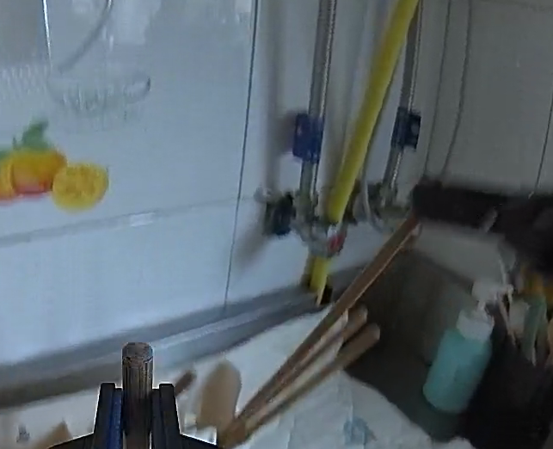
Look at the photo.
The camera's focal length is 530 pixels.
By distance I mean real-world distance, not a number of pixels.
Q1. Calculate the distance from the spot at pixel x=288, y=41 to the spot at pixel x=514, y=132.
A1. 31.9 centimeters

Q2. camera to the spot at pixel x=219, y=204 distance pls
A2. 47.4 centimeters

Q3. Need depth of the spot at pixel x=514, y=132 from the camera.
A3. 60.3 centimeters

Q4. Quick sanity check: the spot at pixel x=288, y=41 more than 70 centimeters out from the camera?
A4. no

